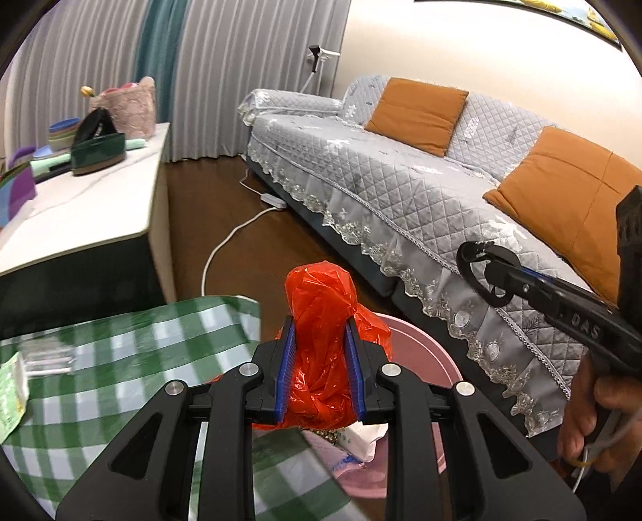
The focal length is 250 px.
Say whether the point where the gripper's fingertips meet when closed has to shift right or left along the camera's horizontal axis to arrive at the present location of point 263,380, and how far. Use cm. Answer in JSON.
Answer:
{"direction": "left", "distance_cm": 1.9}

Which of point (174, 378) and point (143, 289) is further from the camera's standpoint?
point (143, 289)

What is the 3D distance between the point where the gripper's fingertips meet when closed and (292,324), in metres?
0.028

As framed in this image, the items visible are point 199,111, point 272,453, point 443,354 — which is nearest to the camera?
point 272,453

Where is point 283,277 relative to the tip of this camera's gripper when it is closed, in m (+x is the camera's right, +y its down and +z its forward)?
(-0.122, 0.017, 0.656)

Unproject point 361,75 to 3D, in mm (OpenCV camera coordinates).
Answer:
(293, -1353, 1400)

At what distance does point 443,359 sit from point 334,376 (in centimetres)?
26.1

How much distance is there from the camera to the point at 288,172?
39.88 inches

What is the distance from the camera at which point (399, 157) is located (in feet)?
2.177

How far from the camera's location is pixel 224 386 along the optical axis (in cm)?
6.6

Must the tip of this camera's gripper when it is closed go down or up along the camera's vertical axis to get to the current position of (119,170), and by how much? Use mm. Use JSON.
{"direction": "up", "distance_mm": 201}

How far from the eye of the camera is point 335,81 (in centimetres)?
182.1

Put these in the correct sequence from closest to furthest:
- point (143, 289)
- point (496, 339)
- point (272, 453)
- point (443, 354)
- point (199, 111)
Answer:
point (272, 453)
point (143, 289)
point (443, 354)
point (496, 339)
point (199, 111)

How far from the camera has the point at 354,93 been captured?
1.460 metres

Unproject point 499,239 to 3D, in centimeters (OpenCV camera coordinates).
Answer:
(33.6, -4.2, 37.7)

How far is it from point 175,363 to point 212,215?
0.965 m

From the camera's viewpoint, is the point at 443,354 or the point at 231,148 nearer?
the point at 443,354

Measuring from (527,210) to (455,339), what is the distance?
13.56 inches

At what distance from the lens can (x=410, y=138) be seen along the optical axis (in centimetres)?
103.7

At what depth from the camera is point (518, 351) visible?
34.9 cm

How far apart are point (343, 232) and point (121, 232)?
0.616 meters

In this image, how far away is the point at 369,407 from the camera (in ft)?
0.208

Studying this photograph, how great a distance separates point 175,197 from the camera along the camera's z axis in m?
1.136

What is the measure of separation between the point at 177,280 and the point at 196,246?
0.195 m

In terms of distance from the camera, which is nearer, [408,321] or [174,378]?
[174,378]

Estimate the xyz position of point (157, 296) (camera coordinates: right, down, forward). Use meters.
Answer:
(-0.188, 0.041, 0.237)

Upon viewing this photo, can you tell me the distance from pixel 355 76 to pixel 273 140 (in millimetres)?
1169
